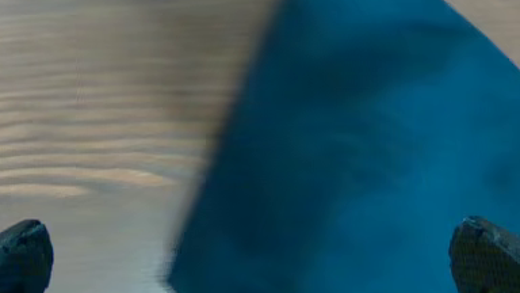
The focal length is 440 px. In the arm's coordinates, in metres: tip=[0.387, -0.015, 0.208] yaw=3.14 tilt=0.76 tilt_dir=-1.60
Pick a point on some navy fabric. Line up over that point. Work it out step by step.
Navy fabric: pixel (394, 134)
Where the gripper would land: (242, 230)
Gap right in the image ≈ 0.111 m
Gap up in the image ≈ 0.067 m
Image right, in the arm's axes = (cos(yaw), sin(yaw)) = (cos(3.14), sin(3.14)) = (-1.000, 0.002)
Image up, in the arm's axes = (-sin(yaw), cos(yaw)) = (-0.002, -1.000)
Move = gap right × image right + gap up × image up = 0.111 × (-1.000, 0.002) + 0.067 × (-0.002, -1.000) = (-0.111, -0.067) m
Target = tip + move = (0.387, -0.015) + (-0.111, -0.067) = (0.276, -0.082) m
Distance to move = √((-0.111)² + (-0.067)²) = 0.130 m
Lined up before moving (within 0.02 m)? 0.130 ≥ 0.02, so no
